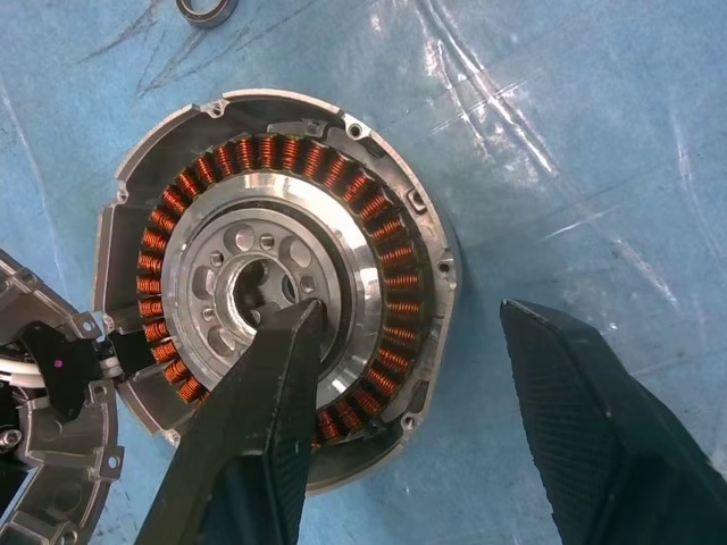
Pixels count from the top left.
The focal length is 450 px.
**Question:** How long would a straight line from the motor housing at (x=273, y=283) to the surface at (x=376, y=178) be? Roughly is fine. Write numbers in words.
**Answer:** four centimetres

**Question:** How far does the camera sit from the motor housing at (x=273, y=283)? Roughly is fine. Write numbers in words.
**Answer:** eleven centimetres

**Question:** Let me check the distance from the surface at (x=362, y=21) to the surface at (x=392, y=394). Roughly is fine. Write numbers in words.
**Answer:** ten centimetres

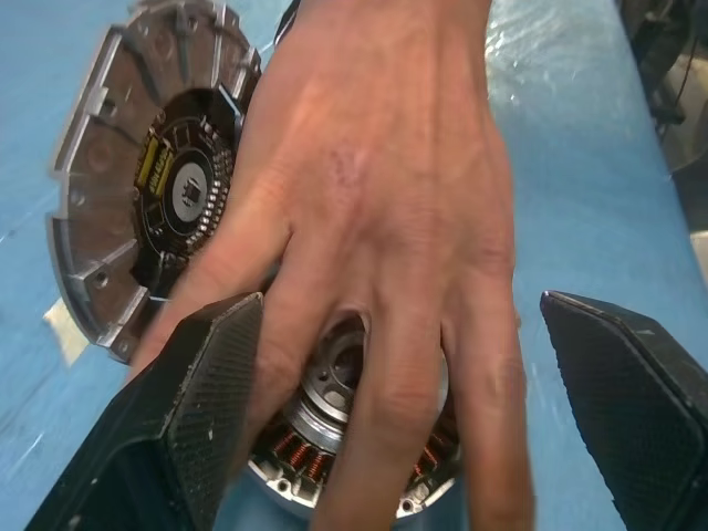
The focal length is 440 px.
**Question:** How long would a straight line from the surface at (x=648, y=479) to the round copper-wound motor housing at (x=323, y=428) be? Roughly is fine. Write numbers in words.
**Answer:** eight centimetres

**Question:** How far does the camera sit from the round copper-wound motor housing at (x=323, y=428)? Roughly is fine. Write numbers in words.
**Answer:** thirteen centimetres

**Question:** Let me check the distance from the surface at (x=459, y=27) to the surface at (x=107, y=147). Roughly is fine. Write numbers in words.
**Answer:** ten centimetres

